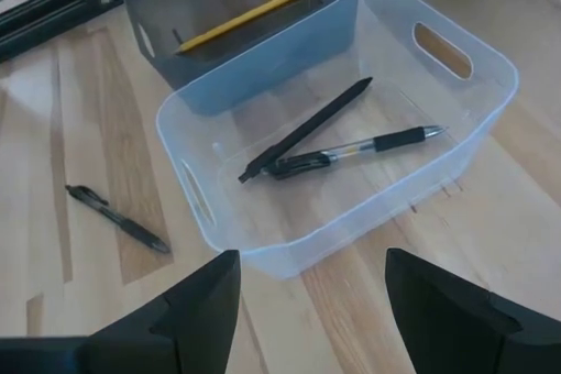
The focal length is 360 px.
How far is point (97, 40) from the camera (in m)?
0.460
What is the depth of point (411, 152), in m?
0.276
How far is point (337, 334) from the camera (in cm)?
22.9
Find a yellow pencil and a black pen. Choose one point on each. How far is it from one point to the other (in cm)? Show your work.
Yellow pencil: at (207, 37), depth: about 40.3 cm
Black pen: at (281, 147), depth: about 29.5 cm
Difference across the image: about 16.3 cm
Depth difference = 40.3 - 29.5 = 10.8 cm
Straight-line distance = sqrt(difference across the image^2 + depth difference^2) = sqrt(16.3^2 + 10.8^2) = 19.6 cm
